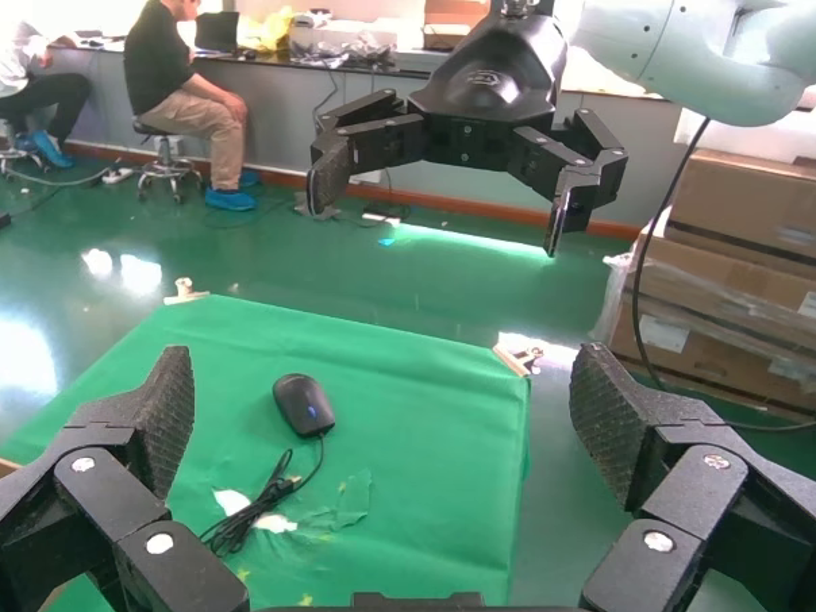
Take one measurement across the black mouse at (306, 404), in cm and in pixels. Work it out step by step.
Physical size ≈ 6.1 cm
Edges: (282, 417), (325, 395)
Apparent size = √((325 − 282)² + (417 − 395)²) = 48 px
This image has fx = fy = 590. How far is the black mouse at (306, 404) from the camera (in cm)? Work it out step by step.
Depth = focal length × physical size ÷ apparent size = 590 × 6.1 ÷ 48 = 75.0 cm
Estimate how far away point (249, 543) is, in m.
0.59
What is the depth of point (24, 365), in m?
2.05
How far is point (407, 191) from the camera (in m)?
3.35
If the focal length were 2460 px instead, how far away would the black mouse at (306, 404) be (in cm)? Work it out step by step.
Depth = focal length × physical size ÷ apparent size = 2460 × 6.1 ÷ 48 = 312.6 cm
